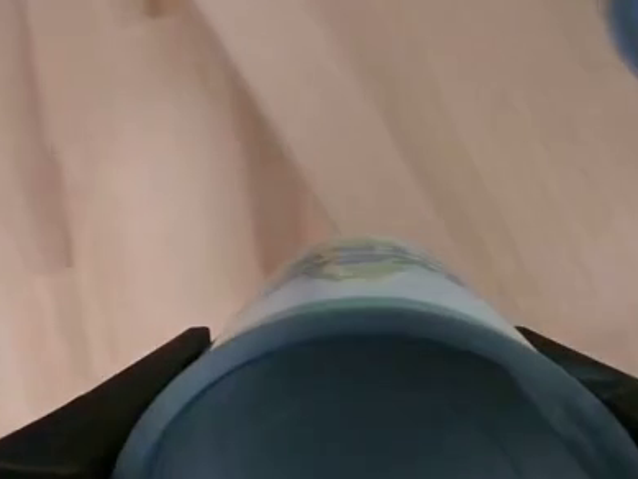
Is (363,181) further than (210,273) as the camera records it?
No

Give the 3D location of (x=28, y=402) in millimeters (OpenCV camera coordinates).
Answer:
(-179, 101, 320)

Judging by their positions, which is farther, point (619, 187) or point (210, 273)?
point (210, 273)

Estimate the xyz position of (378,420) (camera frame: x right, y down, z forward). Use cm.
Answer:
(0.7, 2.1, 6.1)

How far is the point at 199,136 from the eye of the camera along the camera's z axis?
0.32m

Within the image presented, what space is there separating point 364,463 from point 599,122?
16.9 cm

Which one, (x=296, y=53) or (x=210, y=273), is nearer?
(x=296, y=53)

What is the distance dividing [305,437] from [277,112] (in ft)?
0.45

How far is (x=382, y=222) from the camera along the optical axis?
0.18 metres

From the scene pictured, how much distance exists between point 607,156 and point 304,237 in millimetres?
182

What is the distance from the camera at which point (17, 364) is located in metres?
0.32

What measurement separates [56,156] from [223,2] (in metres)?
0.19

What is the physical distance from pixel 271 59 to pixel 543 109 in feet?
0.31

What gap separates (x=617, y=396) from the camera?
0.07m

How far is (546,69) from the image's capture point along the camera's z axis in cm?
18.5

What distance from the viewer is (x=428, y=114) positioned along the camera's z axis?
183 mm

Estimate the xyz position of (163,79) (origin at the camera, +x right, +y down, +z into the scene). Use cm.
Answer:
(-9.4, -9.7, 32.3)

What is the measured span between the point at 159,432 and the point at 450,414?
34mm

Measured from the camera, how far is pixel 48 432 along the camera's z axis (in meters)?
0.06

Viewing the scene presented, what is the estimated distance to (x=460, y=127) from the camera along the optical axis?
18.3 cm

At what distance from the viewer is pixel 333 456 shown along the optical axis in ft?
0.20
